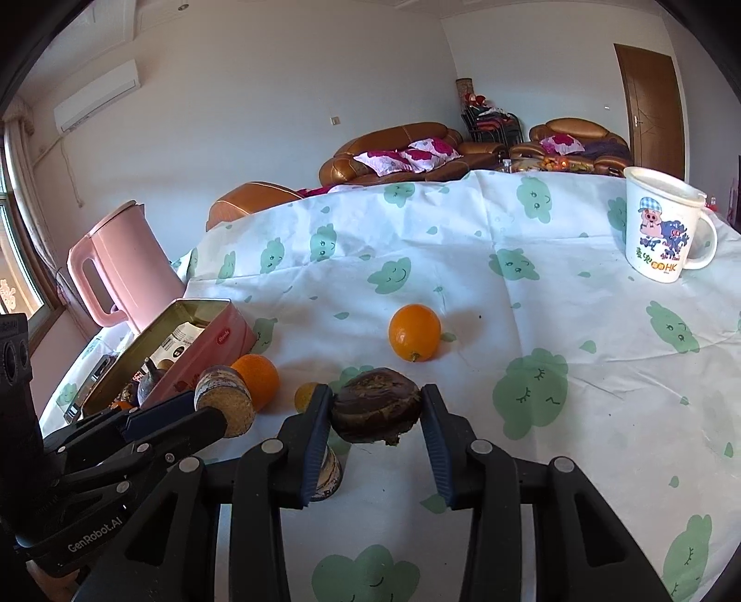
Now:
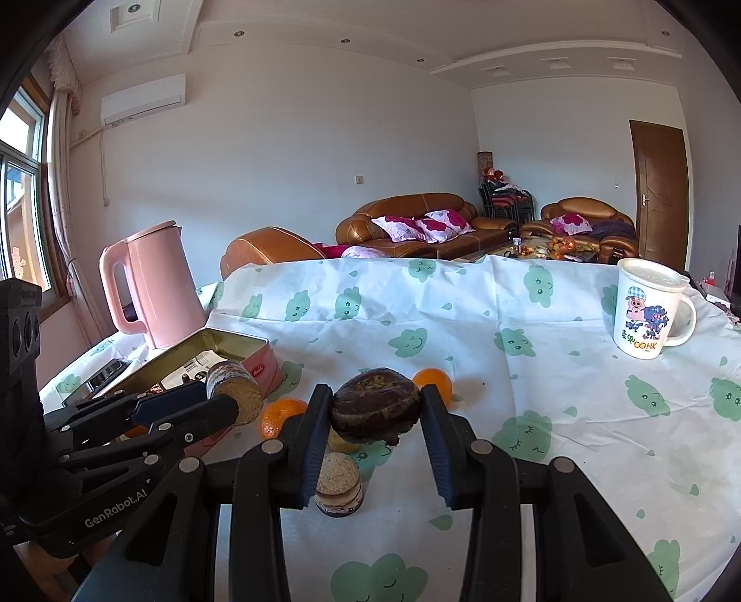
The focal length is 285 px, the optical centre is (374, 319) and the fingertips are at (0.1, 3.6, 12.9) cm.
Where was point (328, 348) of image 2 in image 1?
[302, 295]
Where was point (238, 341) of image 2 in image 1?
[212, 307]
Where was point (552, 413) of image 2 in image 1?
[567, 350]
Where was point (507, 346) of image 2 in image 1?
[505, 269]
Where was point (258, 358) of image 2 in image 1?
[222, 321]
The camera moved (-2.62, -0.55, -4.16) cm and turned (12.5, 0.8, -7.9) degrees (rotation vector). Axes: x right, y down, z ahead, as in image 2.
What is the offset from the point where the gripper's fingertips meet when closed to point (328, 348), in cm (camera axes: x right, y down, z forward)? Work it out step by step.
Same point in image 1: (302, 295)
Lens distortion: small
With the camera's turn undone = (302, 295) rotated by (-12.5, -0.8, 7.9) degrees = (297, 347)
Disparity in x = 297 - 328 = -31 px
Pixels from centre = 297 - 374 = -77 px
Depth = (focal length × move right - pixels from centre × move ahead) / disparity = (285 × (-2.62) - (-77) × (-4.16)) / (-31) = (-746.7 - 320.32) / (-31) = -1067.02 / (-31) = 34.4 cm
Right of the camera = (x - centre x) × depth / focal length = (328 - 374) × 34.4 / 285 = -5.6 cm
Down from the camera = (y - centre y) × depth / focal length = (348 - 319) × 34.4 / 285 = 3.5 cm
From the fingertips = (right, down, depth) - fingertips = (-5.6, 3.5, 34.4) - (0.1, 3.6, 12.9) = (-5.7, -0.1, 21.5) cm
Would closing now pinch that exact spot? no
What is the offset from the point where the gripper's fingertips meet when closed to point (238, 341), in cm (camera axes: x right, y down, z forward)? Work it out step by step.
Same point in image 1: (212, 307)
Lens distortion: too large to triangulate
Estimated depth ≈ 31.5 cm
Right of the camera ≈ -16.3 cm
Down from the camera ≈ 2.7 cm
From the fingertips = (right, down, depth) - fingertips = (-16.3, 2.7, 31.5) - (0.1, 3.6, 12.9) = (-16.4, -0.9, 18.6) cm
Would closing now pinch that exact spot? no
